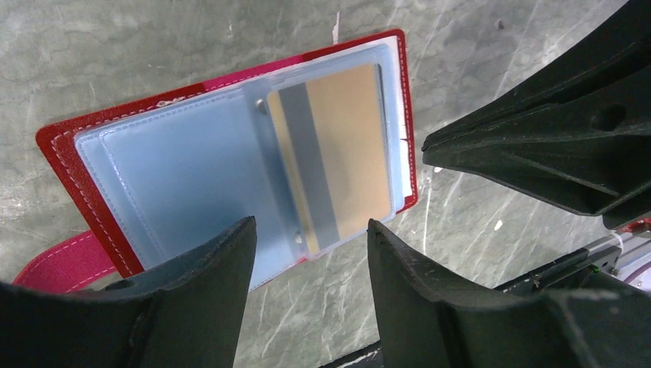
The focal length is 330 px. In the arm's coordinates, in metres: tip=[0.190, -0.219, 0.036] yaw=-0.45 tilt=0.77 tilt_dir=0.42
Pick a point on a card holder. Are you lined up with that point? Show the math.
Card holder: at (276, 149)
Going straight down, the gripper lands at: (295, 213)
Gap right in the picture ≈ -0.009 m
Gap up in the picture ≈ 0.032 m
Picture right, in the arm's axes = (cos(yaw), sin(yaw)) = (cos(-0.45), sin(-0.45)) = (0.900, -0.435)
Picture up, in the arm's axes = (-sin(yaw), cos(yaw)) = (0.435, 0.900)
Move = gap right × picture right + gap up × picture up = -0.009 × (0.900, -0.435) + 0.032 × (0.435, 0.900) = (0.006, 0.033) m
Target = tip + move = (0.190, -0.219) + (0.006, 0.033) = (0.196, -0.186) m
Length of the move = √(0.006² + 0.033²) = 0.034 m
Lined up (within 0.02 m)? 0.034 ≥ 0.02, so no
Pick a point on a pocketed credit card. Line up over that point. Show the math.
Pocketed credit card: at (324, 110)
Going straight down, the gripper lands at: (295, 213)
Gap right in the picture ≈ 0.014 m
Gap up in the picture ≈ 0.048 m
Picture right, in the arm's axes = (cos(yaw), sin(yaw)) = (cos(-0.45), sin(-0.45)) = (0.900, -0.435)
Picture up, in the arm's axes = (-sin(yaw), cos(yaw)) = (0.435, 0.900)
Move = gap right × picture right + gap up × picture up = 0.014 × (0.900, -0.435) + 0.048 × (0.435, 0.900) = (0.033, 0.037) m
Target = tip + move = (0.190, -0.219) + (0.033, 0.037) = (0.223, -0.182) m
Length of the move = √(0.033² + 0.037²) = 0.050 m
Lined up to begin with (within 0.02 m)? 0.050 ≥ 0.02, so no
